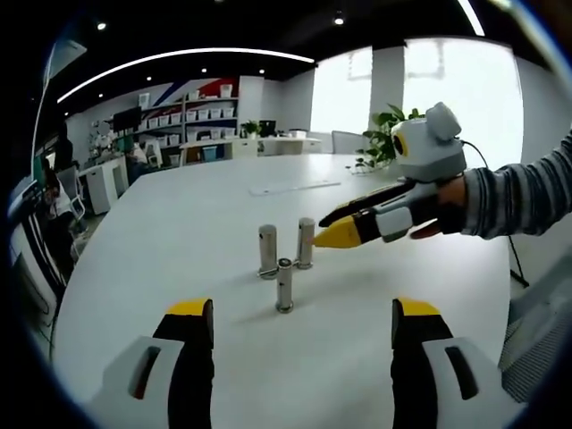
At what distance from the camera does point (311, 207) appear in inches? Roughly 16 in.
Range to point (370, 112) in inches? Roughly 102 in.
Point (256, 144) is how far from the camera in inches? Roughly 106 in.
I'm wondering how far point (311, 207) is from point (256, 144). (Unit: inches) Roughly 103 in.
